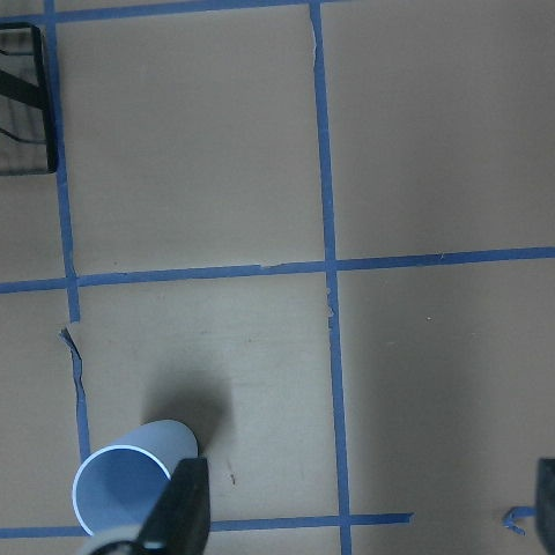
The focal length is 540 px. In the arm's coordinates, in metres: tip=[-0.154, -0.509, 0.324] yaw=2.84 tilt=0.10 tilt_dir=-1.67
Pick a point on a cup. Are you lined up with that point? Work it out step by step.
Cup: pixel (119, 482)
Going straight down, the gripper lands at: (351, 335)
Offset right in the picture ≈ -0.199 m
Offset up in the picture ≈ -0.116 m
Picture right, in the arm's axes = (cos(yaw), sin(yaw)) = (cos(2.84), sin(2.84)) = (-0.955, 0.297)
Picture up, in the arm's axes = (-sin(yaw), cos(yaw)) = (-0.297, -0.955)
Move = offset right × picture right + offset up × picture up = -0.199 × (-0.955, 0.297) + (-0.116) × (-0.297, -0.955) = (0.224, 0.052) m
New position = tip + move = (-0.154, -0.509) + (0.224, 0.052) = (0.070, -0.457) m
Distance to move = √(0.224² + 0.052²) = 0.230 m
Lined up (within 0.02 m)? 0.230 ≥ 0.02, so no
